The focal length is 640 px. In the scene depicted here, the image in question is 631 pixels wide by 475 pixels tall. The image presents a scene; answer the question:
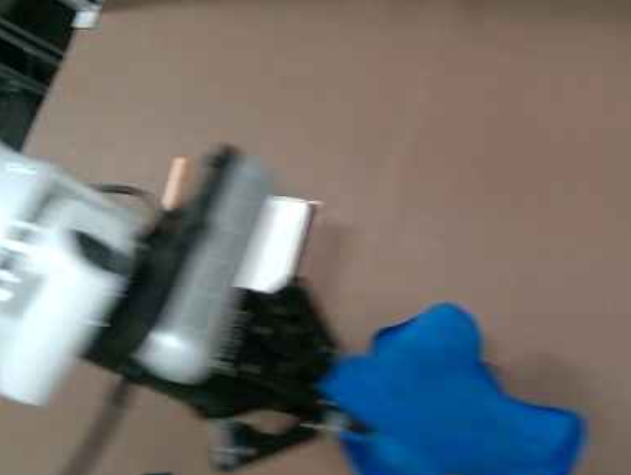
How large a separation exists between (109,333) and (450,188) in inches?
15.89

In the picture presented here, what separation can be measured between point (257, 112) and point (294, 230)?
0.194 m

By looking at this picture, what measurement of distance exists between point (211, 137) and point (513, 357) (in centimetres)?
52.0

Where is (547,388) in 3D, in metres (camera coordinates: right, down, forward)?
(0.198, 0.129, 0.521)

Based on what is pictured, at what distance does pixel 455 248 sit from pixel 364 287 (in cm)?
10.8

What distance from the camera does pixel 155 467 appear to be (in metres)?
0.776

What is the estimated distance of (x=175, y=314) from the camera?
0.316 m

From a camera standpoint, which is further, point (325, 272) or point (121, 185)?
point (121, 185)

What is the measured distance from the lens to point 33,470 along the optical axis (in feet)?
3.000

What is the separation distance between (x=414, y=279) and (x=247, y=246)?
31.6 cm

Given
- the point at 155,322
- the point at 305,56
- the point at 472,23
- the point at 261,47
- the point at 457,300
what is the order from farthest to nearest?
the point at 261,47 → the point at 305,56 → the point at 472,23 → the point at 457,300 → the point at 155,322

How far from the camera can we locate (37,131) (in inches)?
46.50

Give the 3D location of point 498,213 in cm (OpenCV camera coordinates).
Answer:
(17.5, -2.3, 59.6)

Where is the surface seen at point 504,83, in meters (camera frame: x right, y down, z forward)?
(0.192, -0.156, 0.633)

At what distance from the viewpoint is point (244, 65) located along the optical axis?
0.889 m

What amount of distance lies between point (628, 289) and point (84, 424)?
0.705m

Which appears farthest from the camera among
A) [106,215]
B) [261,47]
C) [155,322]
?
[261,47]

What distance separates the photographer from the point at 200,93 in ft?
3.051

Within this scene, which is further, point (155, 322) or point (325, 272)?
point (325, 272)

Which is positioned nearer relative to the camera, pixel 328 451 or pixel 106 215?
pixel 106 215

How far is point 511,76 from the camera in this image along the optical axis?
63.0 centimetres

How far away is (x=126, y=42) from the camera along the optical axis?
1.089 metres

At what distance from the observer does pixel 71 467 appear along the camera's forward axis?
0.866 meters
